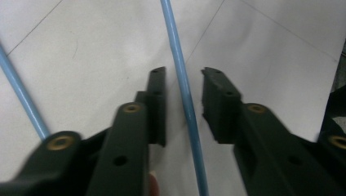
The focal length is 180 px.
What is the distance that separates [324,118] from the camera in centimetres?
13.2

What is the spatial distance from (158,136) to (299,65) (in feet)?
0.42

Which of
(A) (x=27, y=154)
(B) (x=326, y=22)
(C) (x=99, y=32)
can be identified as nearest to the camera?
(A) (x=27, y=154)

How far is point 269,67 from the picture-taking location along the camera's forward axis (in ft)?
0.44

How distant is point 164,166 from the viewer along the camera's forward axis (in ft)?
0.34

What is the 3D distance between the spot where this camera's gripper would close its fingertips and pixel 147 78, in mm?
24

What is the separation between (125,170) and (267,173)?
4.0 centimetres

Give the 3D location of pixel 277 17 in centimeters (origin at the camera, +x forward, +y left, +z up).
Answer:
(14.7, -8.8, 6.7)

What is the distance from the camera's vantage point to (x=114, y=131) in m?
0.06

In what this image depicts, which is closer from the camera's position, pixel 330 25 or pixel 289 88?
pixel 289 88

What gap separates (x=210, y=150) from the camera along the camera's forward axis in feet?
0.36

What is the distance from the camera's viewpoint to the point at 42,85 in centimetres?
10.3

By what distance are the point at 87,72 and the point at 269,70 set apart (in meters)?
0.13

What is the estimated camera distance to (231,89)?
0.08 metres

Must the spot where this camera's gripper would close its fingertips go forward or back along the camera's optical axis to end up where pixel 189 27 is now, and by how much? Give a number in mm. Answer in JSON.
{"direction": "forward", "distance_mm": 22}

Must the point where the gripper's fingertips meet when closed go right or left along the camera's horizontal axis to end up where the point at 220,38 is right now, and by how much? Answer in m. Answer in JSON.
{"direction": "right", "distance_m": 0.031}

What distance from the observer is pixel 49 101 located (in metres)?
0.10

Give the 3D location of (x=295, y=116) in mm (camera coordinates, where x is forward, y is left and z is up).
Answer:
(127, -89, -13)

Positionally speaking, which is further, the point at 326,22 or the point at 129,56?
the point at 326,22

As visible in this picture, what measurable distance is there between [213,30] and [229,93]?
0.248ft

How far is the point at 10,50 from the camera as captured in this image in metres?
0.10

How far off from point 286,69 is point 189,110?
9.5 cm

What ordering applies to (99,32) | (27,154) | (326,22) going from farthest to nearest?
(326,22) → (99,32) → (27,154)

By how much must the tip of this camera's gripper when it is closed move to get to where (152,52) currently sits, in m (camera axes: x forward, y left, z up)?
(0.012, 0.018, 0.026)

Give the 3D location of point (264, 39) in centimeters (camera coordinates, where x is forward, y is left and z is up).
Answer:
(13.9, -7.2, 4.6)

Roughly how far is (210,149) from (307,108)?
0.08 m
